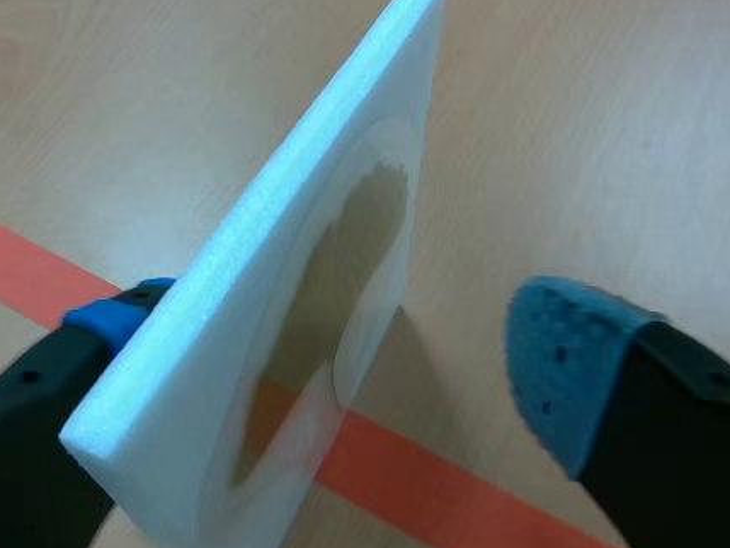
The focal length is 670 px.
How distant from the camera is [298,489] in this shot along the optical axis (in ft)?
0.494

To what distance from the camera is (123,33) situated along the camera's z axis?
0.232 meters

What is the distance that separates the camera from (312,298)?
0.367 feet

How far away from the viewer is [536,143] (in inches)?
8.44

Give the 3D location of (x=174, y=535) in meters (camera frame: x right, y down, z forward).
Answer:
(-0.026, 0.036, 0.089)

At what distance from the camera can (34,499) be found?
8.4cm

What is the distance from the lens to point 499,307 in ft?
0.607

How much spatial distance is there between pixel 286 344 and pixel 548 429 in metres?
0.055

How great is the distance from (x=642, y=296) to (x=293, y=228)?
0.130 meters

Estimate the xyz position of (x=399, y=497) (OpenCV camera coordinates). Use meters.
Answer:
(0.008, 0.053, 0.159)

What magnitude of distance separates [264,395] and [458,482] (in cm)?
7.4

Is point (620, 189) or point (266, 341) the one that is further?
point (620, 189)

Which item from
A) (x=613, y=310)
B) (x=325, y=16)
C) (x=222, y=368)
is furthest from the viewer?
(x=325, y=16)

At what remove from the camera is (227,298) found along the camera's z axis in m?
0.081

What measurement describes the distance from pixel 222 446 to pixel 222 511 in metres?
0.017

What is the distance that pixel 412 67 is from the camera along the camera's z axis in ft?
0.380

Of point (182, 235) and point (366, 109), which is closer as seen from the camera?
point (366, 109)

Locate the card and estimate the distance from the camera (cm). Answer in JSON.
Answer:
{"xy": [313, 283], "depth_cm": 10.9}
